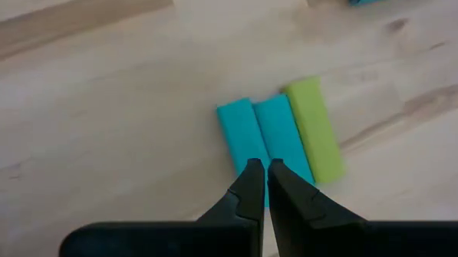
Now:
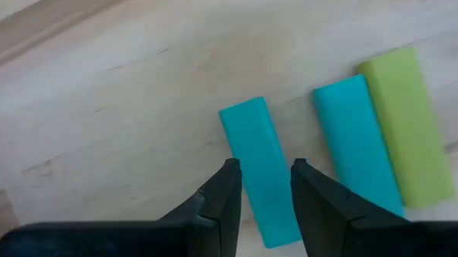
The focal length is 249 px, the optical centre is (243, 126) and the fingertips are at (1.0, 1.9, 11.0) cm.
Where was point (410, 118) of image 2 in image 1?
[317, 124]
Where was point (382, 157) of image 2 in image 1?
[300, 151]
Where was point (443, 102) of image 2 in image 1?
[336, 114]
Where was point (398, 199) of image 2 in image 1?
[312, 179]
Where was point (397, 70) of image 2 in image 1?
[307, 92]
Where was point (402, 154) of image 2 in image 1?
[313, 149]
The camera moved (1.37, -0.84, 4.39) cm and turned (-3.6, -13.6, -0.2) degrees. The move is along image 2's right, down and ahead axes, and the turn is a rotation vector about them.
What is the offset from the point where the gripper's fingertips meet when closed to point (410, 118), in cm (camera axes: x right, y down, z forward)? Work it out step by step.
Match in image 1: (317, 124)
Lens distortion: small, but the shift is too small to rely on once the turn is undone
Depth by eye ≈ 11.7 cm
Right of the camera = (x - centre x) · depth / focal length = (410 - 243) · 11.7 / 249 = 7.8 cm
Down from the camera = (y - centre y) · depth / focal length = (118 - 126) · 11.7 / 249 = -0.4 cm
From the fingertips = (right, down, depth) - fingertips = (7.8, -0.4, 11.7) - (1.0, 1.9, 11.0) = (6.8, -2.3, 0.7) cm
Between the fingers? no
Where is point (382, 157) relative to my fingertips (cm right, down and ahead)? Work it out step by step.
Match in image 1: (300, 151)
Lens distortion: small
Corrected for the turn = (300, 151) rotated by (3.6, 13.6, 0.2) degrees = (367, 137)
Disparity in y = 137 - 157 = -20 px
Pixels from centre = 137 - 126 = 11 px
Depth = (focal length · move down - pixels from centre · move ahead) / disparity = (249 · (-0.84) - 11 · 4.39) / (-20) = (-209.16 - 48.29) / (-20) = -257.45 / (-20) = 12.9 cm
Right of the camera = (x - centre x) · depth / focal length = (382 - 243) · 12.9 / 249 = 7.2 cm
Down from the camera = (y - centre y) · depth / focal length = (157 - 126) · 12.9 / 249 = 1.6 cm
From the fingertips = (right, down, depth) - fingertips = (7.2, 1.6, 12.9) - (1.0, 1.9, 11.0) = (6.2, -0.3, 1.9) cm
Between the fingers? no
